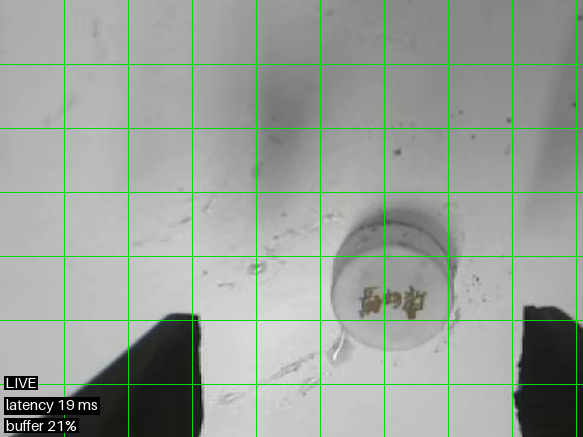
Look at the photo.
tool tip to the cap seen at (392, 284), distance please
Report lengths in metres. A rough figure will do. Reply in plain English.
The gap from the gripper tips to the cap seen at (392, 284) is around 0.03 meters.

